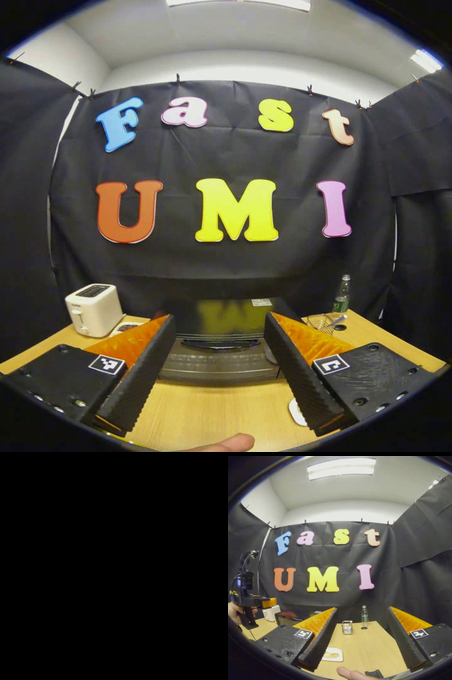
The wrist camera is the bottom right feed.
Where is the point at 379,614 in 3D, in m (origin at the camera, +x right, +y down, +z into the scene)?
(0.403, 0.585, 0.918)

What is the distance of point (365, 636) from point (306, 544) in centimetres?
129.0

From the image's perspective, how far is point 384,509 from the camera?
65.58 inches

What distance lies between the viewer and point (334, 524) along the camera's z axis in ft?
4.39

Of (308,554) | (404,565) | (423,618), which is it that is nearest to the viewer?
(423,618)

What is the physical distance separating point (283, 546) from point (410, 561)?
5.241 ft

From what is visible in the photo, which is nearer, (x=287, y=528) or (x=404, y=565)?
(x=404, y=565)

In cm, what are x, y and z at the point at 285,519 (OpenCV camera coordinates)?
(-134.9, -123.9, 181.8)

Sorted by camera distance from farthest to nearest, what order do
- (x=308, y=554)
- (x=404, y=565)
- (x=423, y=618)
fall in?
1. (x=308, y=554)
2. (x=404, y=565)
3. (x=423, y=618)

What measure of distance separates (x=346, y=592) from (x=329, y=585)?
0.667 feet

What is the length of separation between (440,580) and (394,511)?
195.5cm

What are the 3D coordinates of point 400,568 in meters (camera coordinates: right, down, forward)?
(0.694, 0.004, 0.997)

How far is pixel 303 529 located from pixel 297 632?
60.84 inches

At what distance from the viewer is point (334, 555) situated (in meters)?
1.18

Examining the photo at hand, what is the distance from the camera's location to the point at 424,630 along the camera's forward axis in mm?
48

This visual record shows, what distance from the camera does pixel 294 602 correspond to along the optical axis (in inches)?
39.88

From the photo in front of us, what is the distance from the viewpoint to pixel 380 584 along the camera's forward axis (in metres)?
1.02

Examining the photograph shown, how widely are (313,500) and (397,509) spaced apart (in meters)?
2.08

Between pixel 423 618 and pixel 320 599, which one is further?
pixel 320 599

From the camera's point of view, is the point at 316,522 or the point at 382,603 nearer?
the point at 382,603

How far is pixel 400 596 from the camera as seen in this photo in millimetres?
903

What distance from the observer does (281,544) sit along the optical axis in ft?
4.09

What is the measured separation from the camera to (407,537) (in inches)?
34.28
